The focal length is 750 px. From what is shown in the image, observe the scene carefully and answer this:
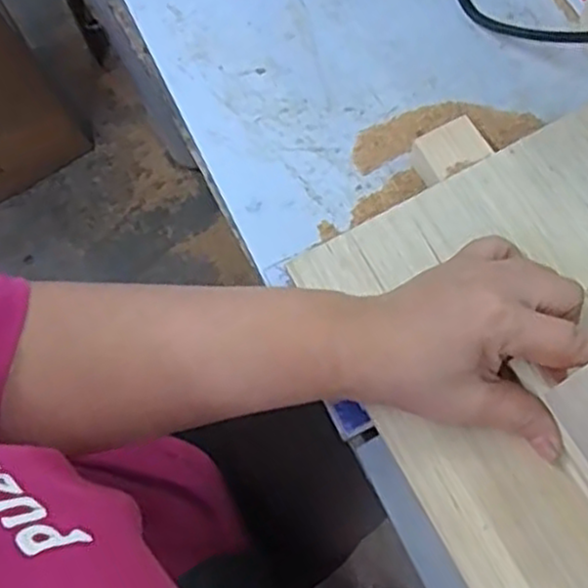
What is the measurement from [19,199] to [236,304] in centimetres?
100.0

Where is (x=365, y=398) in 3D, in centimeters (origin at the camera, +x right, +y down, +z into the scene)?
(3.2, 4.4, 33.2)

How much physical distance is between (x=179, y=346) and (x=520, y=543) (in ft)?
0.56

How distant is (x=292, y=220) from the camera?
0.43 m

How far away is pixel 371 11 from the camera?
475mm

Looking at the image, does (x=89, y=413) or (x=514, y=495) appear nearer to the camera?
(x=89, y=413)

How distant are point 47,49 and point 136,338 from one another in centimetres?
119.1

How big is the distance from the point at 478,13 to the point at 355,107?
0.11 meters

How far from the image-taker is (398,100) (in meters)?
0.45

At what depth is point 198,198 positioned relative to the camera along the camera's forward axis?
119.9cm

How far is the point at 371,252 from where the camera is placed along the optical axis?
39.0 centimetres

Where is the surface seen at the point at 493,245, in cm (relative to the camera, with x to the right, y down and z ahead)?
(9.9, -2.5, 36.2)

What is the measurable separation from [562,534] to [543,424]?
0.155 feet

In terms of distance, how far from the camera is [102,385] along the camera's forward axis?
0.31m

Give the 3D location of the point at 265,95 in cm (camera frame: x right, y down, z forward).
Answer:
(-1.7, -12.5, 45.5)

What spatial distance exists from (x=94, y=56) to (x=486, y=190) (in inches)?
41.16

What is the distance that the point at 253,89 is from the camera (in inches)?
18.00

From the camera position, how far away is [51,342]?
0.998ft

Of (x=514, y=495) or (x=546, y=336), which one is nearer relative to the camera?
(x=546, y=336)

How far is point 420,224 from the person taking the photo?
0.39 m
